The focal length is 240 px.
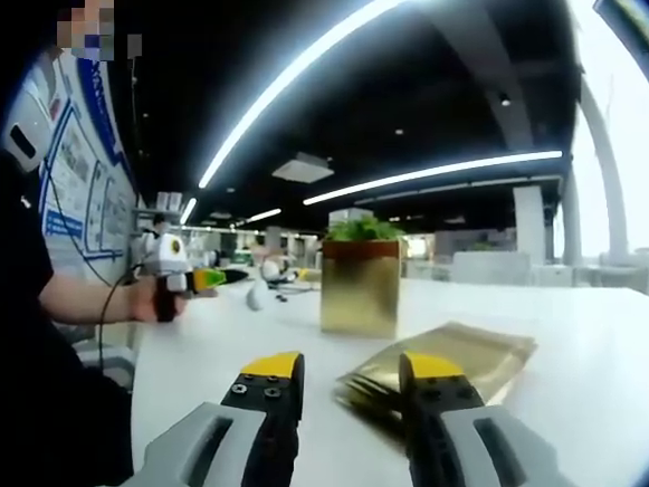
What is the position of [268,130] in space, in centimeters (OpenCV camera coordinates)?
(-91.2, -178.0, 336.9)

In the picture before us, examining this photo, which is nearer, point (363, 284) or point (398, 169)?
point (363, 284)

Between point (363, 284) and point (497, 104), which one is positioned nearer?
point (363, 284)

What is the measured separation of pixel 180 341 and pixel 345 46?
2.61 meters

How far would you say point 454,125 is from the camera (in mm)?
2770

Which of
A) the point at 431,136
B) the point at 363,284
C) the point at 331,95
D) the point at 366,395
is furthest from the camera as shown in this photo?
the point at 431,136

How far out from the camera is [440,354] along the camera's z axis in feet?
0.57

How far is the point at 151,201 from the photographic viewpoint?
5032mm

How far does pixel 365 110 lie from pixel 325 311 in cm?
314.1

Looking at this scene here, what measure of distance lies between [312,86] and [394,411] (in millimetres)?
3073

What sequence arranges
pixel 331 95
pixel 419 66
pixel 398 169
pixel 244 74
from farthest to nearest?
pixel 398 169 → pixel 331 95 → pixel 244 74 → pixel 419 66

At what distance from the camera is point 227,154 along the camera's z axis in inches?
143.64

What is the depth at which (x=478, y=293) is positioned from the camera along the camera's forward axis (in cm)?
72.5

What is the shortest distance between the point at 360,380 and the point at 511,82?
3.17 metres

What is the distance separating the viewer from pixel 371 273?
1.120ft

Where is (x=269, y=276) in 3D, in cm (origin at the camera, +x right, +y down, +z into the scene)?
(-23.0, 13.7, 97.0)

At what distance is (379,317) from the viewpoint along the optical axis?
13.18 inches

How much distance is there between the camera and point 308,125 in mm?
3262

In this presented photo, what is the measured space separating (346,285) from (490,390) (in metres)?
0.26

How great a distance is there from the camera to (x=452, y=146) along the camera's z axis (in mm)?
3315

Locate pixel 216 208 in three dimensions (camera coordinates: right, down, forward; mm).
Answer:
(-2811, -908, 5630)

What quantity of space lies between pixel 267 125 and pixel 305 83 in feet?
3.61

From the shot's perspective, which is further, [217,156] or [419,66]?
[217,156]
